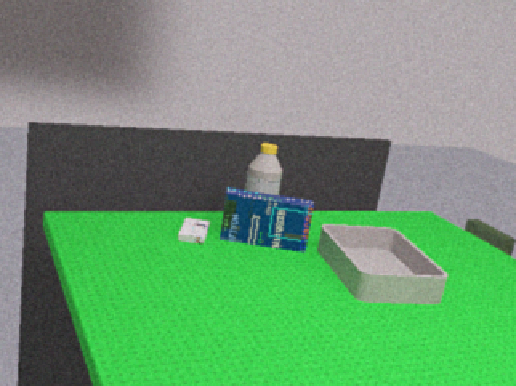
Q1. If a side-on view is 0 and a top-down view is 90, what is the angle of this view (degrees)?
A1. 17°

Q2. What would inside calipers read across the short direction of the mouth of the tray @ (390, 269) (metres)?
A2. 0.140 m

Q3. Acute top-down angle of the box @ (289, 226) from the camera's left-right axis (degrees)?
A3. 1°

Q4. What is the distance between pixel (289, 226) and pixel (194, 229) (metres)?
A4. 0.167 m

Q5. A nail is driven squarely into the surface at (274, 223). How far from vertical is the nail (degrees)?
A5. 90°

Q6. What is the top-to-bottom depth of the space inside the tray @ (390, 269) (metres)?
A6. 0.042 m

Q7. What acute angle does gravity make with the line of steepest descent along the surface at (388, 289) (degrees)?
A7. 0°

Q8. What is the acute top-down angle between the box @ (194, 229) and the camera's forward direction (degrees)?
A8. 0°

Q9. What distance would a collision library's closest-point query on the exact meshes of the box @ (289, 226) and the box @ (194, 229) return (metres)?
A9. 0.024 m

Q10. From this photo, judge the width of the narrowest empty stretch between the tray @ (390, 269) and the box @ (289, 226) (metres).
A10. 0.022 m

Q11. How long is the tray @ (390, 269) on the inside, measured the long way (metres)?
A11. 0.197 m

